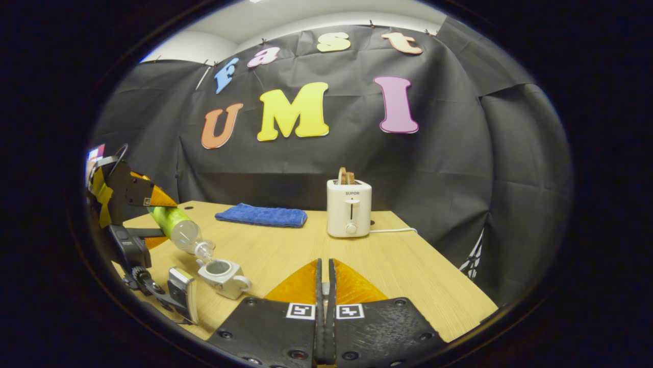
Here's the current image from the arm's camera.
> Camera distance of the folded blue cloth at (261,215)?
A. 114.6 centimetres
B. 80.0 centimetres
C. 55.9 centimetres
C
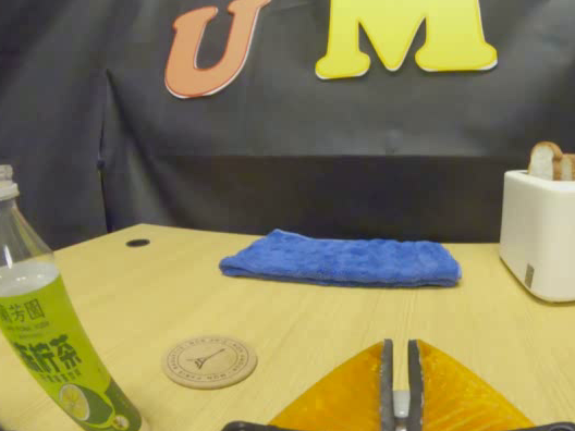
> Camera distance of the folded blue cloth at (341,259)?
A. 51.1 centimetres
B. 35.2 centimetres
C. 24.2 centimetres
A
